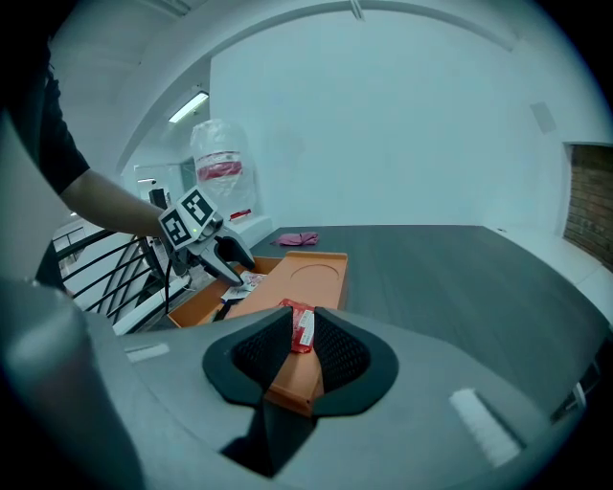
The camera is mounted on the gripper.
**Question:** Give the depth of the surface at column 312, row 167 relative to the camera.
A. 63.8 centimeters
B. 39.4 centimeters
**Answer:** A

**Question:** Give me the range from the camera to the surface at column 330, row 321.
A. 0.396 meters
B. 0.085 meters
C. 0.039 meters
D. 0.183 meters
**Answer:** B

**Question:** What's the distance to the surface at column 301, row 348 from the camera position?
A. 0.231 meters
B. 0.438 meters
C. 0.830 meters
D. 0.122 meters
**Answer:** D

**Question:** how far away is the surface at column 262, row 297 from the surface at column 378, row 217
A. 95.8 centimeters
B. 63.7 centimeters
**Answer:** B

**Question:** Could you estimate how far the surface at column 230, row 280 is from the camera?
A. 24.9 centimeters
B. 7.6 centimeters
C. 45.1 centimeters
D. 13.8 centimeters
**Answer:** A

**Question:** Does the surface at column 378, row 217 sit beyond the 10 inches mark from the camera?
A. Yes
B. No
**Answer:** A

